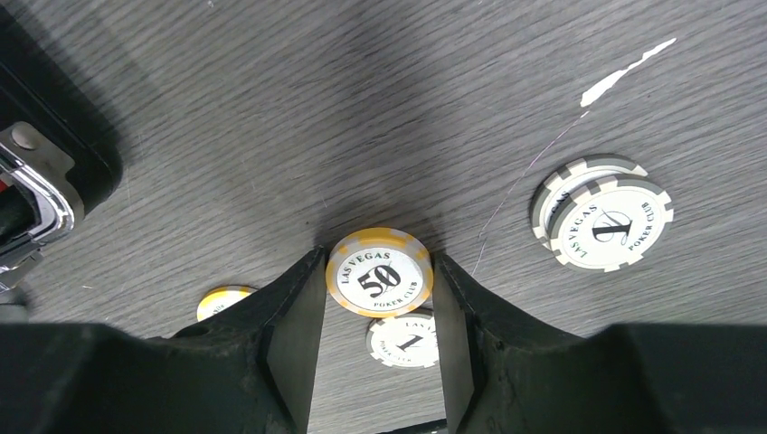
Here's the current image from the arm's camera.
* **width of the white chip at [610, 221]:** 38 millimetres
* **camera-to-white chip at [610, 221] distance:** 130 millimetres
